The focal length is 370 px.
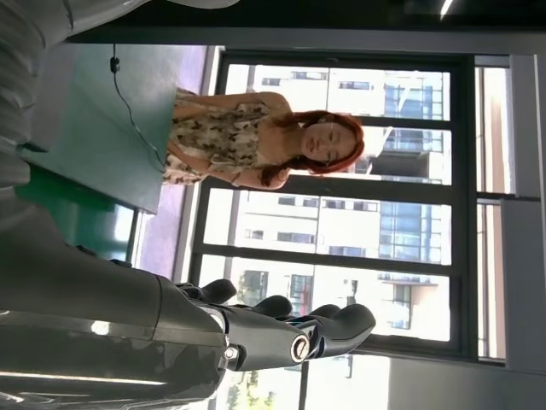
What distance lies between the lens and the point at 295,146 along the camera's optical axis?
49.00 inches

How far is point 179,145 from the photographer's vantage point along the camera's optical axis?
4.017ft

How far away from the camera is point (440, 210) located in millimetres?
2564

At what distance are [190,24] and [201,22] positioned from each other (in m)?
0.013

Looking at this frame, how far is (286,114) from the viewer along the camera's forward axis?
125.8 centimetres

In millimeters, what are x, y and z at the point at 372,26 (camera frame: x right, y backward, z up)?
(111, -409, 198)

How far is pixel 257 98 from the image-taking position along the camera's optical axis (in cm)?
124.9

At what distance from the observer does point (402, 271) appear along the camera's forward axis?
8.310 feet

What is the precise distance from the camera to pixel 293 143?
49.01 inches

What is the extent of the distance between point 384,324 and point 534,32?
2372 mm

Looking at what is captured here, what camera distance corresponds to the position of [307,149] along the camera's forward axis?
1.224 m

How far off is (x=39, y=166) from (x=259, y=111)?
0.854 m

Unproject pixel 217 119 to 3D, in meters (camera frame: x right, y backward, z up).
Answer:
(-0.185, -1.243, 0.288)

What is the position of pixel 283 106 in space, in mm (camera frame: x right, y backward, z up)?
(37, -1257, 335)

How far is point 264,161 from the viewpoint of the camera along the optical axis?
4.122 ft
